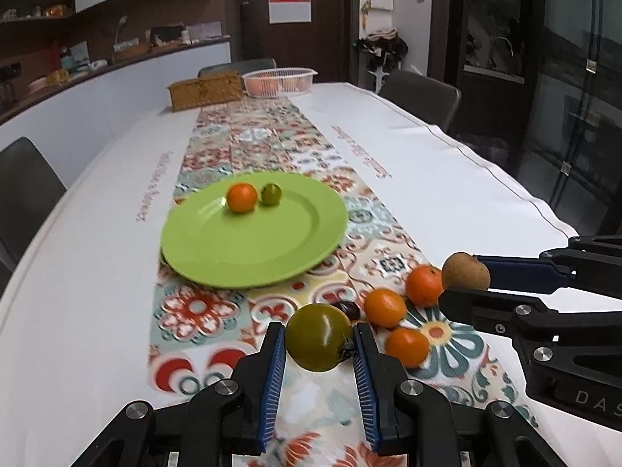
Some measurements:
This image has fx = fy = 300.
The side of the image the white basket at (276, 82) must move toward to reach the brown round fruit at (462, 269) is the right.
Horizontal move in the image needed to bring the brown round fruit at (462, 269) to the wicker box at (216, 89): left.
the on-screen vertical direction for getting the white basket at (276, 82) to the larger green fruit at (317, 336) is down
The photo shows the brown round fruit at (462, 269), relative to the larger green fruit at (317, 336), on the right.
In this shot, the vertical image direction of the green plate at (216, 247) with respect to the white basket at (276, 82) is down.
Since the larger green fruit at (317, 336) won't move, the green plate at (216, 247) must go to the right in the image to meet it.
